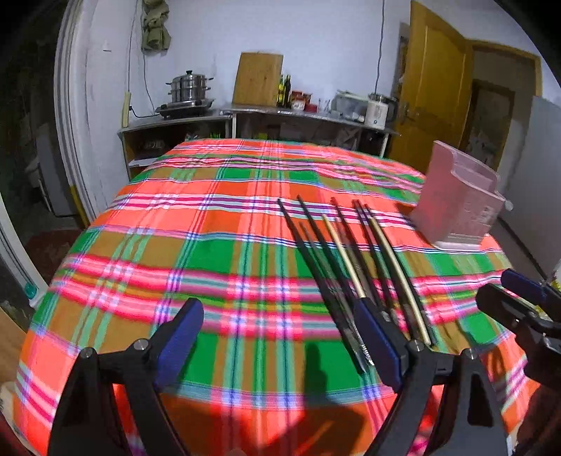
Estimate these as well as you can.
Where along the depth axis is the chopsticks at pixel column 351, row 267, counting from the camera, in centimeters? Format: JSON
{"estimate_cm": 21.0}
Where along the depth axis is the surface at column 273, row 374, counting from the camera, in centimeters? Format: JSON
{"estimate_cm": 12.8}
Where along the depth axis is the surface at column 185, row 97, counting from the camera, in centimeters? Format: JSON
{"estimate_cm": 102.0}
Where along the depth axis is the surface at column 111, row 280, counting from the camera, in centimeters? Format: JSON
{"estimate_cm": 16.5}
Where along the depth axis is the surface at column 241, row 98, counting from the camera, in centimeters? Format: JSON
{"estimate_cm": 130.1}
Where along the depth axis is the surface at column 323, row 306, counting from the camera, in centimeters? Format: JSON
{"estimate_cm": 17.7}
